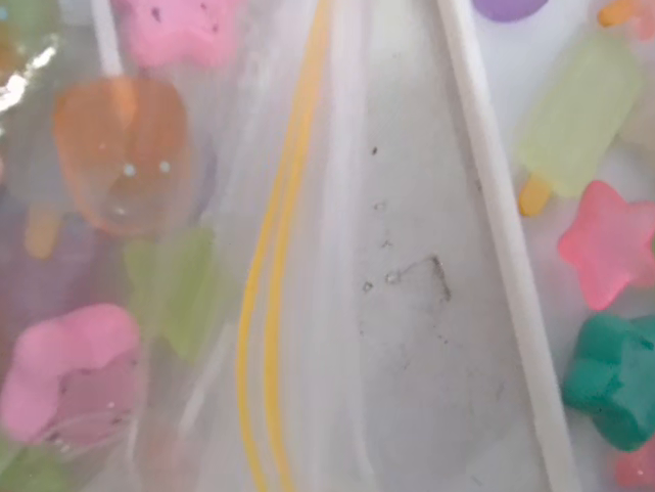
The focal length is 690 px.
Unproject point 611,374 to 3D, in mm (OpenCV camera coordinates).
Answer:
(50, 22, 121)

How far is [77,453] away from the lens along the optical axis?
0.353 ft

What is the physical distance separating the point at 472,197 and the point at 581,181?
2.1cm

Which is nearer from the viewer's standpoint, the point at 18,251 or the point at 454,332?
the point at 18,251

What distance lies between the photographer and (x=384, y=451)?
5.06 inches

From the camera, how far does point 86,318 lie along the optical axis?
0.108m

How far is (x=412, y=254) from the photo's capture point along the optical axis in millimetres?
132

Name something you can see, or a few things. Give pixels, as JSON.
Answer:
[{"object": "ziploc bag", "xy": [191, 396]}]

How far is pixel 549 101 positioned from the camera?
0.437 ft

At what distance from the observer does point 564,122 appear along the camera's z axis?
0.133m

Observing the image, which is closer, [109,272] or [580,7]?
[109,272]

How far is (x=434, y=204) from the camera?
5.23 inches

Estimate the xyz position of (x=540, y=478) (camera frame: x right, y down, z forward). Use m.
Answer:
(0.043, 0.044, 0.135)

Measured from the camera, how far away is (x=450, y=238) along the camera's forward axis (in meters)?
0.133

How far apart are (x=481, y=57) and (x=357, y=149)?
0.028 metres

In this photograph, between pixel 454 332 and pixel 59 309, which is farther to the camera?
pixel 454 332

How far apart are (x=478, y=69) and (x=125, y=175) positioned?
0.065 m

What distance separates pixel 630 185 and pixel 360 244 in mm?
54
